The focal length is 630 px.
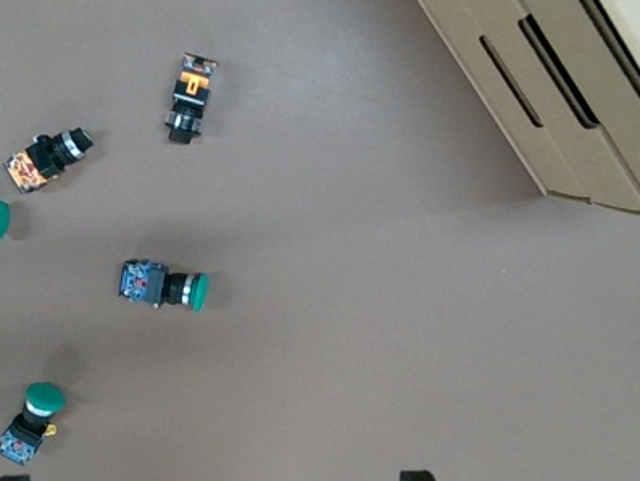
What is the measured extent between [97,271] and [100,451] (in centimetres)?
19.0

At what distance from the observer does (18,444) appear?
22.74 inches

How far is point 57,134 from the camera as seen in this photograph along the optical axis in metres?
0.556

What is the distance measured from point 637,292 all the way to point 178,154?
47.0 cm

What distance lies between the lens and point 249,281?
605 millimetres

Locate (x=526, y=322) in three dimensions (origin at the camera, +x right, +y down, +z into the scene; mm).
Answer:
(204, 81, 640)

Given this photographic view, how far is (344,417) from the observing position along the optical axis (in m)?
0.639

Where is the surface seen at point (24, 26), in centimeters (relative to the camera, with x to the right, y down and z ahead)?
(-26.7, -19.4, 54.4)

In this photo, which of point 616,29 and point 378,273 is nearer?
point 616,29

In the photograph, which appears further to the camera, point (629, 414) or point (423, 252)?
point (629, 414)

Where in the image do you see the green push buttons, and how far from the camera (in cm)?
(162, 286), 56.9 cm

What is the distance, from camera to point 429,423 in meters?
0.649

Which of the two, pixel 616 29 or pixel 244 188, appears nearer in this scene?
pixel 616 29

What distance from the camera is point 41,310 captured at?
0.588m

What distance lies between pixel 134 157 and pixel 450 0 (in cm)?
30.6

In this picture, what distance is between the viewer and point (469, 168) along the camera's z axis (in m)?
0.608

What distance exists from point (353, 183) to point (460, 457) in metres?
0.308

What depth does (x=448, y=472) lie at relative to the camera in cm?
66.1
